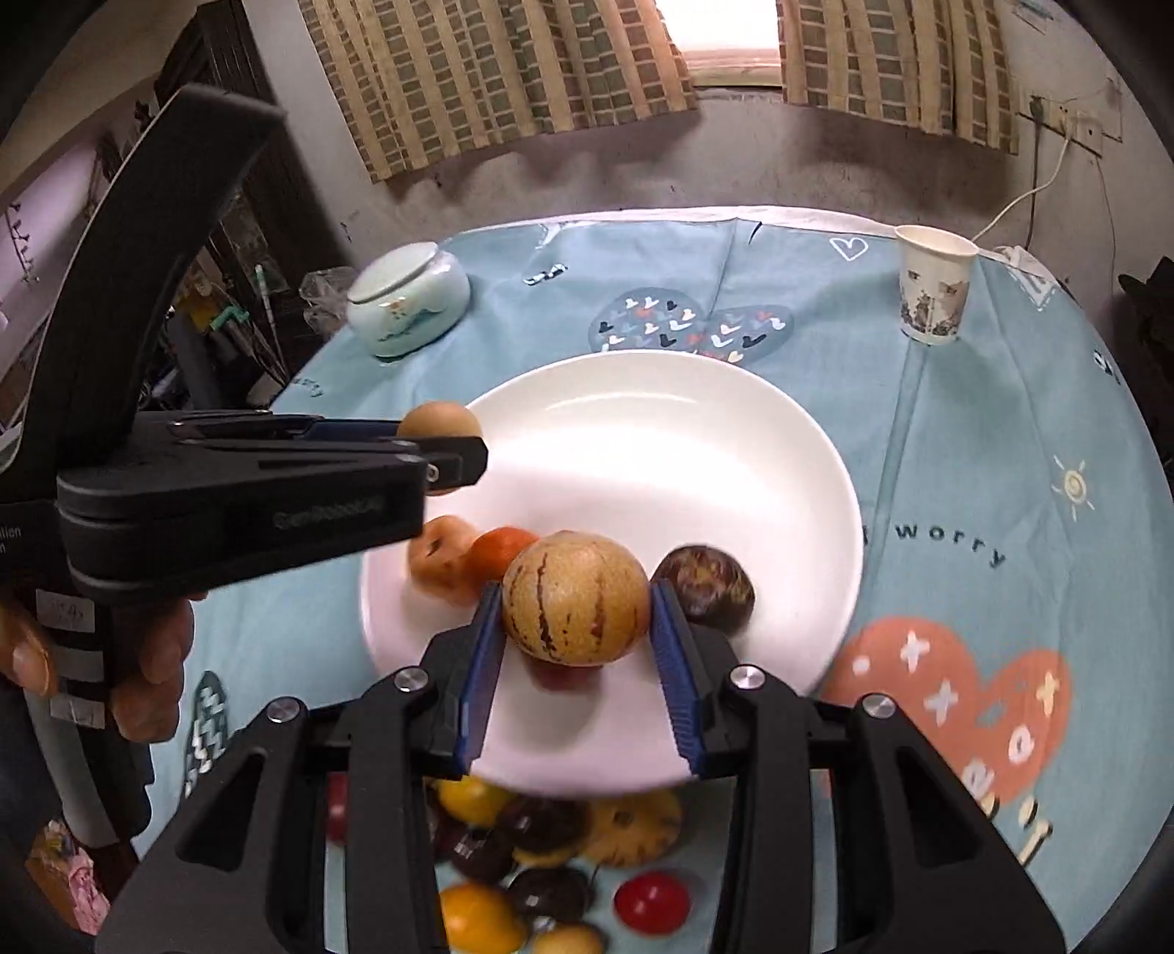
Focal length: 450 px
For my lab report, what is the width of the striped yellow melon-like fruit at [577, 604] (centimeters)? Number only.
3.6
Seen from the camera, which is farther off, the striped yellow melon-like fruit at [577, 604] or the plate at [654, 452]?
plate
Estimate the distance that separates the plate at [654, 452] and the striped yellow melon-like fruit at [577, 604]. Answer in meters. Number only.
0.171
